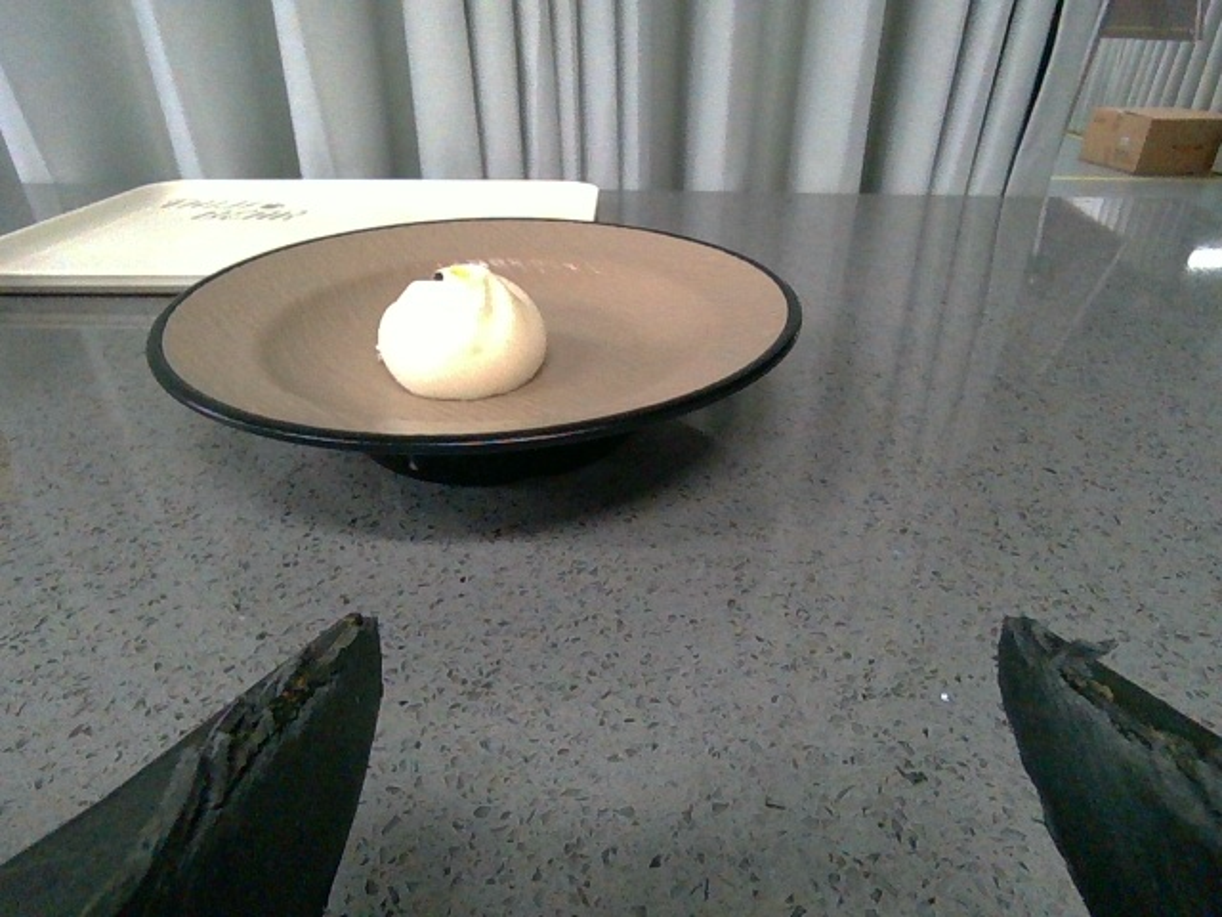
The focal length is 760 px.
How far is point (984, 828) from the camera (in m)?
0.148
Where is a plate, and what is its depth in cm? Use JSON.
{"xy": [648, 304], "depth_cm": 32.4}
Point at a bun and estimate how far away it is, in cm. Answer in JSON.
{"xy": [461, 333], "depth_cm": 24.5}
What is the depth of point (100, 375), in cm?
33.5
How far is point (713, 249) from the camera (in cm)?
32.4
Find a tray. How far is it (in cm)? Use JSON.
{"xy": [287, 220], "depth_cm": 56.7}
